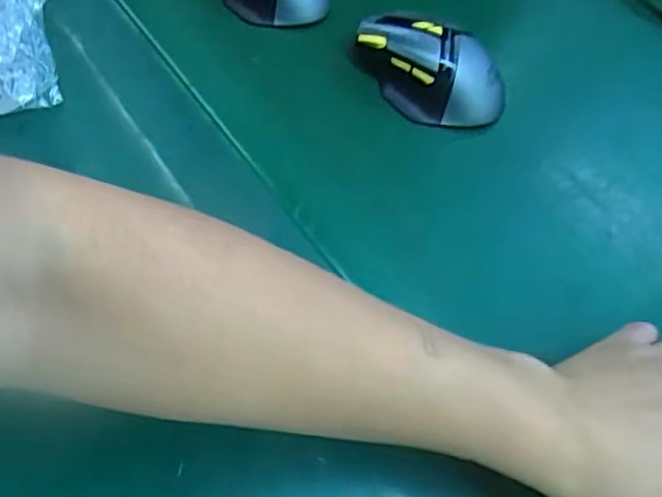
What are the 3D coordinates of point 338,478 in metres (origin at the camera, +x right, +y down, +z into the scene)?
(0.001, 0.126, 0.346)

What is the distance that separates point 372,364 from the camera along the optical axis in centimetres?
25.8

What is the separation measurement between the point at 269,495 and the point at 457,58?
0.325m

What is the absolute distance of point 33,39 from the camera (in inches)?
17.81

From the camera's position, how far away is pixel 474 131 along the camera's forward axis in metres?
0.488

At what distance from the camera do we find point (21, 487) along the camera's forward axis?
314 mm

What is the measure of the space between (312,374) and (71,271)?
0.338 ft

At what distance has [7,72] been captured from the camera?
17.28 inches

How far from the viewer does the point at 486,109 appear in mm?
483

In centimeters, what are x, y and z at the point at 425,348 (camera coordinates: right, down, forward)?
(3.5, 4.1, 27.1)

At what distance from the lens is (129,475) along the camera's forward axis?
1.066ft

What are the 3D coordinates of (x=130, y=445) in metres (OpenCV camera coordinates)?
(-0.112, 0.110, 0.329)

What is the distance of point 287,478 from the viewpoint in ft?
1.123

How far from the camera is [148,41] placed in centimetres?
49.8
